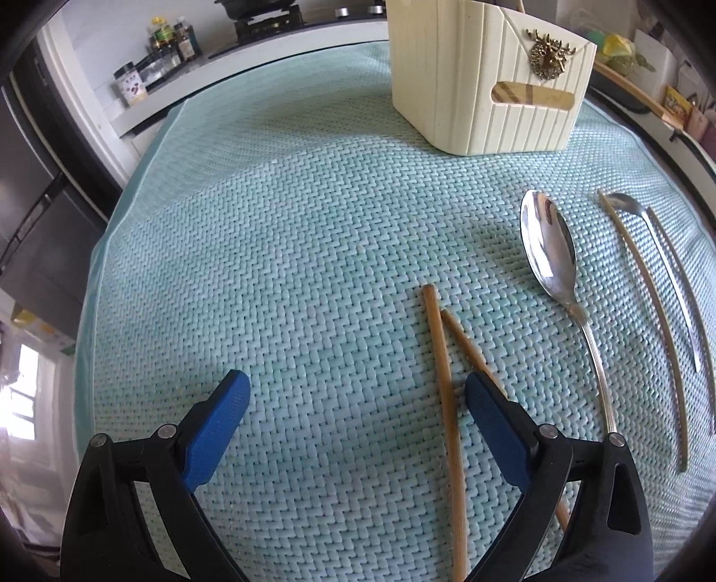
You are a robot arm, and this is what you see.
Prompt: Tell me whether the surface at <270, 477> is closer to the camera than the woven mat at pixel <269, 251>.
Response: Yep

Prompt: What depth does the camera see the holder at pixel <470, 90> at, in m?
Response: 0.133 metres or so.

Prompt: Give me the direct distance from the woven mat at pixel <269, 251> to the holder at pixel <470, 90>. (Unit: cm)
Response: They're about 17.0 centimetres apart.

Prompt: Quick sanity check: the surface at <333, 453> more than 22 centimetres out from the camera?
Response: Nope

